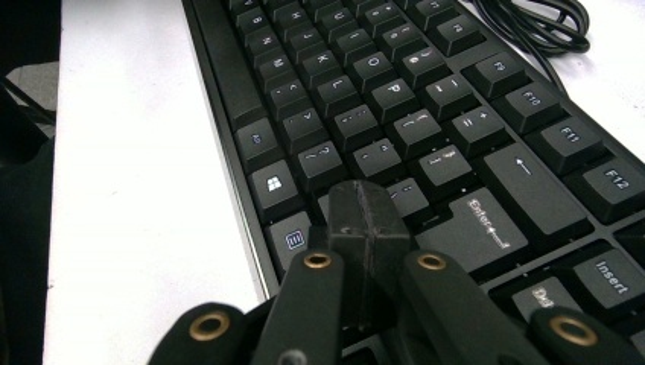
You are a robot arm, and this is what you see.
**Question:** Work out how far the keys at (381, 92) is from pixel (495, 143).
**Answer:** Around 4.8 cm, point to point.

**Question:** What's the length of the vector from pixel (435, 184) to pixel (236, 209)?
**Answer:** That's roughly 8.2 cm.

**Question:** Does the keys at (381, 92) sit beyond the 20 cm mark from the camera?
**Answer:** no

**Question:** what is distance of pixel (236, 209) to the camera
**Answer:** Estimated at 14.2 cm.

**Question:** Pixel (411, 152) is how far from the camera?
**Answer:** 12.1 cm or so.

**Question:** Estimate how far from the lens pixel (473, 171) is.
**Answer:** Around 11.4 cm.

